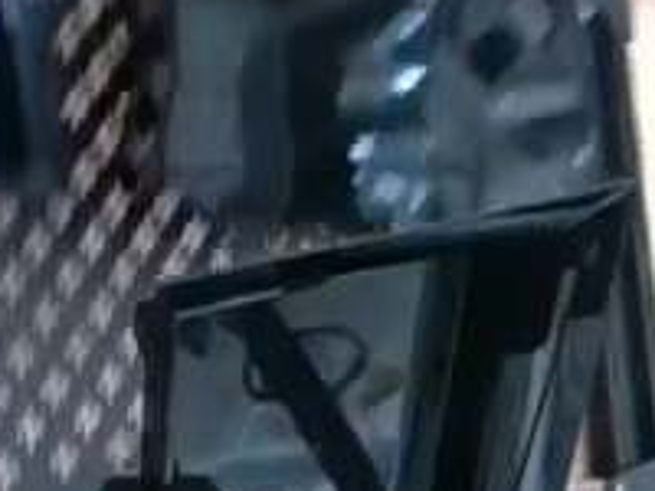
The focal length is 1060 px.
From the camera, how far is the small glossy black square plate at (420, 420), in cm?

Close to 13.1 centimetres.

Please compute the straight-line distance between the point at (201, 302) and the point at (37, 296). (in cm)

They're about 12.6 centimetres apart.

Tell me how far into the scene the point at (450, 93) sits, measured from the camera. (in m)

0.327 metres or so.

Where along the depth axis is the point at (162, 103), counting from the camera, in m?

That's 0.261 metres.

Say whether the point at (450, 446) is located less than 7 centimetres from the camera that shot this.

no

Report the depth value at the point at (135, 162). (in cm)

Its depth is about 25.2 centimetres.

